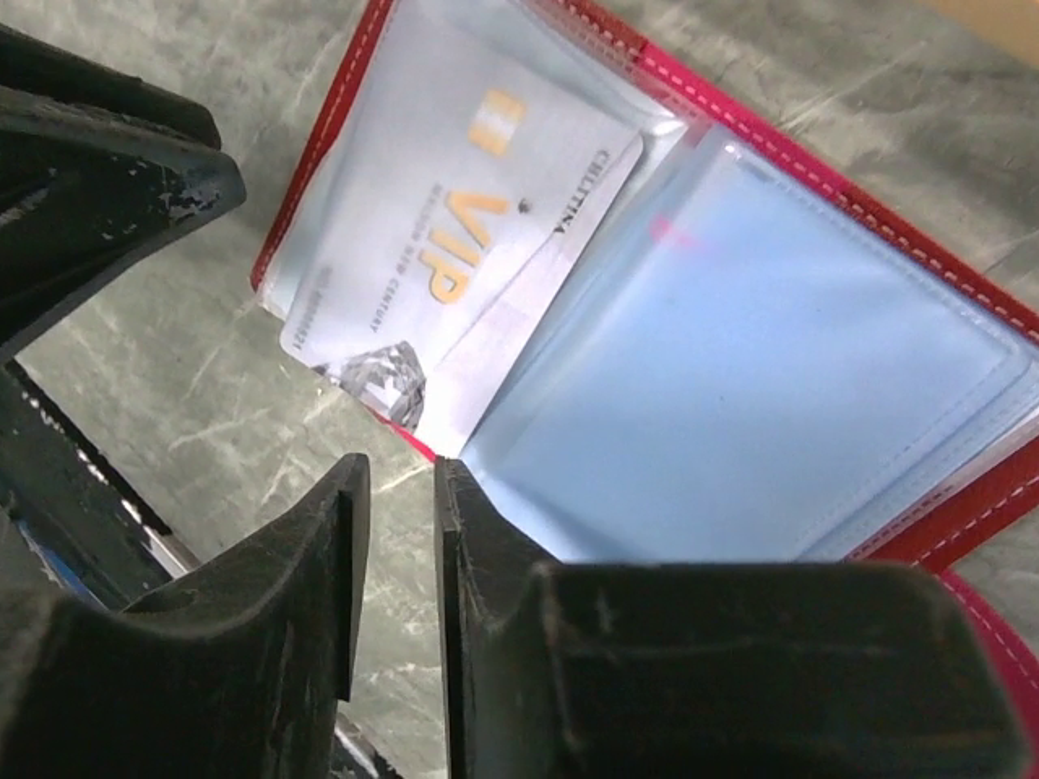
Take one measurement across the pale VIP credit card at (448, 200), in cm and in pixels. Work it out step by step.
True size ≈ 8.3 cm
Opposite edges: (340, 385), (526, 69)
Apparent size = sqrt((526 - 340)^2 + (385 - 69)^2) = 367 px
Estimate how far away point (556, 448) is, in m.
0.156
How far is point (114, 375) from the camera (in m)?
0.246
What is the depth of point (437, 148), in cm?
14.6
